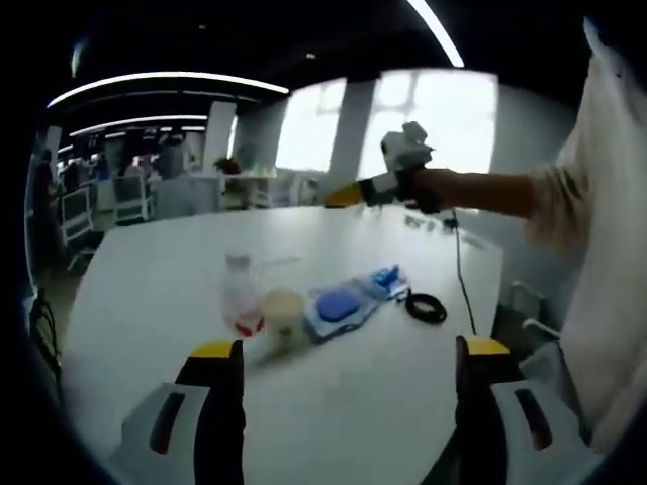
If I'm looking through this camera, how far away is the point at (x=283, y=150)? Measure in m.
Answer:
approximately 4.07 metres
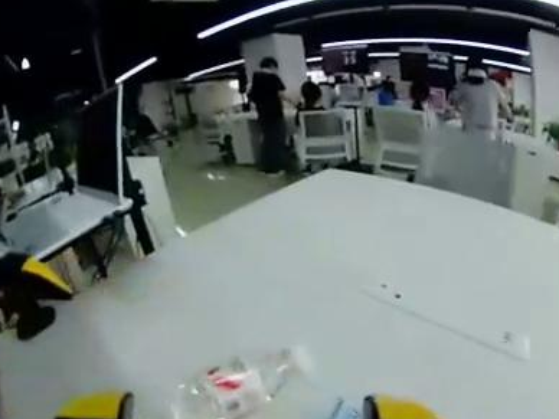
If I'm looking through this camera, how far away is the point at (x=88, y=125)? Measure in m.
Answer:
approximately 0.62 metres
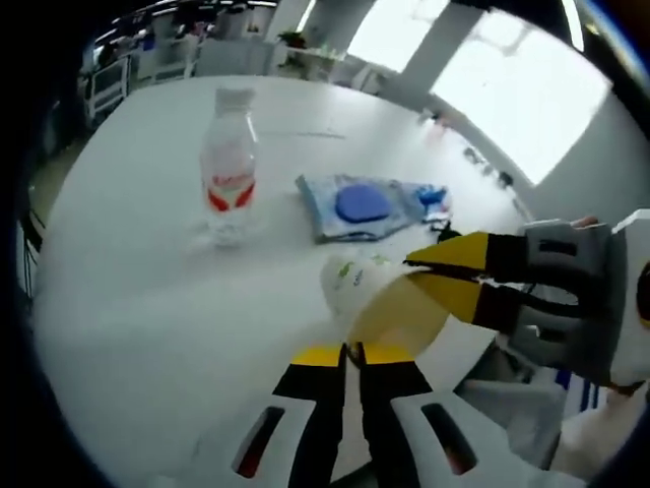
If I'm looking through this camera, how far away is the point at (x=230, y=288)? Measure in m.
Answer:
approximately 0.21 metres
